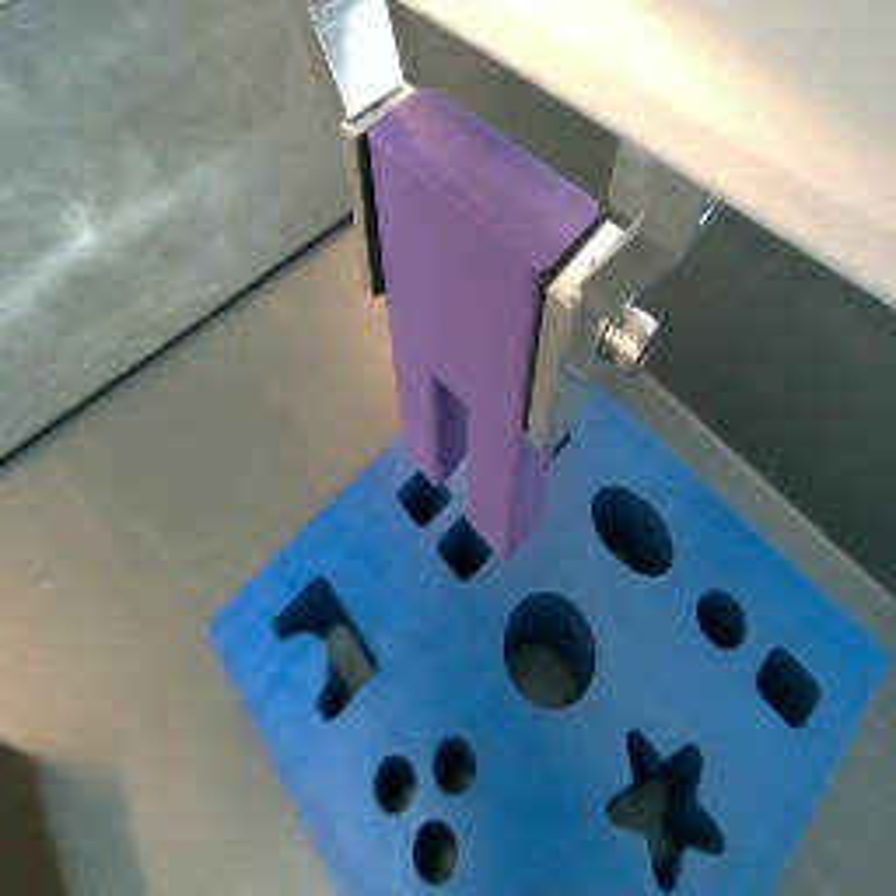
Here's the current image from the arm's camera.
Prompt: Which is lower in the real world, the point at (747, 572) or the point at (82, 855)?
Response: The point at (82, 855).

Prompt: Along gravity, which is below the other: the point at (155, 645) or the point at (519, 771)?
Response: The point at (155, 645).

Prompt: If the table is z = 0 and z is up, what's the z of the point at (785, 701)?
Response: 1.0 in.

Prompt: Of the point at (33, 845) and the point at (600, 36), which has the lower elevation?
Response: The point at (33, 845).

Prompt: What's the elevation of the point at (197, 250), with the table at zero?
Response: 1.1 in.

